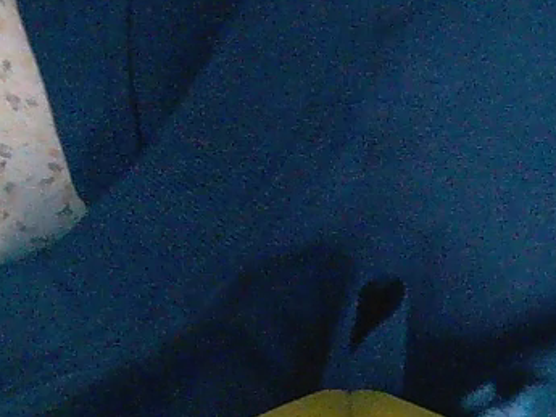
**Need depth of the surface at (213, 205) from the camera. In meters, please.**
Roughly 0.136 meters.

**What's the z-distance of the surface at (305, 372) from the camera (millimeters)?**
Roughly 144 millimeters from the viewpoint.

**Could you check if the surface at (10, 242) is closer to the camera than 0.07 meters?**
no

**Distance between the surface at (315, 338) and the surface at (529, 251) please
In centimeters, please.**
roughly 5.8 centimeters

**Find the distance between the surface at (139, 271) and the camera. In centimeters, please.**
The depth is 14.0 centimeters.

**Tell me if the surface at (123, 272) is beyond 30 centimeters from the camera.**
no

